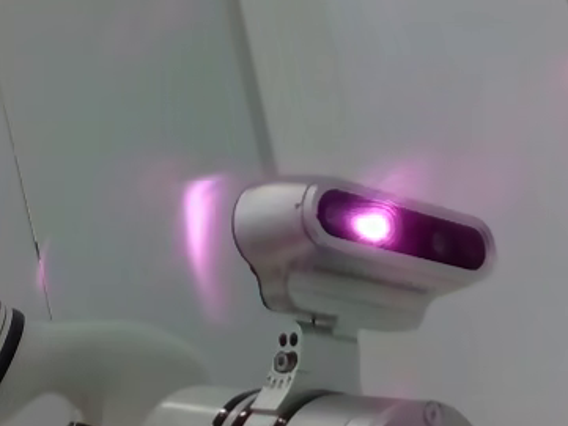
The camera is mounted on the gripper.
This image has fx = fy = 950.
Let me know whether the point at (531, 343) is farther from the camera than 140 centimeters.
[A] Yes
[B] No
B
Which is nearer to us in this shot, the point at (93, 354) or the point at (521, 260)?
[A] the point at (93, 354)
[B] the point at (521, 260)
A
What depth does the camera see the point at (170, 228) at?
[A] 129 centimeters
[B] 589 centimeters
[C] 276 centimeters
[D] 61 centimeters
A
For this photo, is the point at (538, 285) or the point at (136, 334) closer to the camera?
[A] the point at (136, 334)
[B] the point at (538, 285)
A
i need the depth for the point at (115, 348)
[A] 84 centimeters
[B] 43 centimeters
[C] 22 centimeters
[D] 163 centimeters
B
